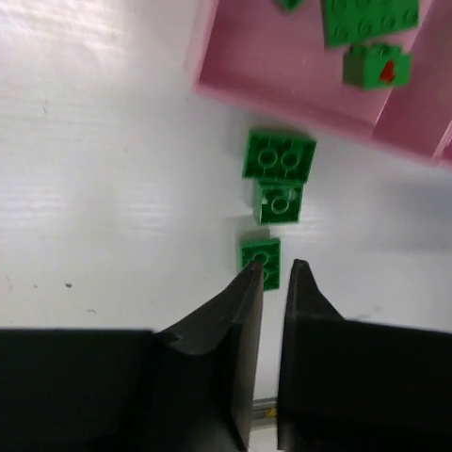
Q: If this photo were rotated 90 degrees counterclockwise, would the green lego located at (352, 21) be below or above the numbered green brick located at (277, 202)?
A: above
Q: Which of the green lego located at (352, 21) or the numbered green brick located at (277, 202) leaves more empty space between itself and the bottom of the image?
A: the green lego
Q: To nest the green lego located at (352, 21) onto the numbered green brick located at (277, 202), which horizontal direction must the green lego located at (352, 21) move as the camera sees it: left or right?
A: left
